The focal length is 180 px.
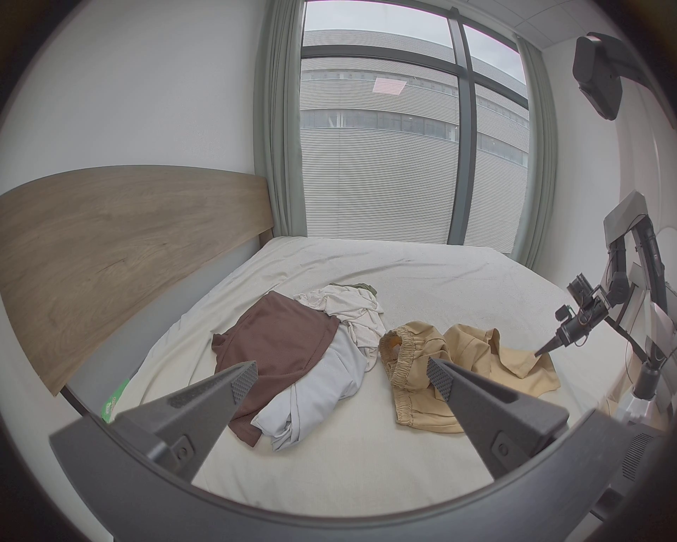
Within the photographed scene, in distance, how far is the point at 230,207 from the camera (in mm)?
813

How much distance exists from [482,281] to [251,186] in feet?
4.653

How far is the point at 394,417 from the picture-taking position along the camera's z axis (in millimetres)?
272

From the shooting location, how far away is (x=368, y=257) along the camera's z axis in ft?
3.365

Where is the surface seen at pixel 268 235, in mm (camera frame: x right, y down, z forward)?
(-553, -282, 1365)

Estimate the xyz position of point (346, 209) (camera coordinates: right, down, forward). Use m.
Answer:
(0.063, -0.509, 1.456)

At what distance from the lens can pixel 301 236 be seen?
1.408 metres

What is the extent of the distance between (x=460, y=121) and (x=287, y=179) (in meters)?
1.574

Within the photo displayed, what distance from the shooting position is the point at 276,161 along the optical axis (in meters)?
1.152

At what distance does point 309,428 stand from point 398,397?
17.7 cm

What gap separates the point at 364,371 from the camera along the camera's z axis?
36.7cm

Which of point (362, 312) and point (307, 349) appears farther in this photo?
point (362, 312)

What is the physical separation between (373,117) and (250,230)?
1275 mm

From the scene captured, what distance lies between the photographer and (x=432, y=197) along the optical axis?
141.8cm

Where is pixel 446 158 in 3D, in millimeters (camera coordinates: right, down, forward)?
(932, -981, 1282)

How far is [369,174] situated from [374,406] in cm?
149.3

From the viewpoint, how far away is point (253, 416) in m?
0.228

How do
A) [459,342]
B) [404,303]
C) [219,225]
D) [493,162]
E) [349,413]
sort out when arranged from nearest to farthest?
[349,413] → [459,342] → [404,303] → [219,225] → [493,162]

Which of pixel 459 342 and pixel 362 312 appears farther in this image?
pixel 362 312

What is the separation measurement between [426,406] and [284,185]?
4.696 ft

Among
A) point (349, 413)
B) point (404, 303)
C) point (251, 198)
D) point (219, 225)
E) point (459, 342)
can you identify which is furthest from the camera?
point (251, 198)

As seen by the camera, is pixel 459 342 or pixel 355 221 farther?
pixel 355 221

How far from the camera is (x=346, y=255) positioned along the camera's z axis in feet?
3.443
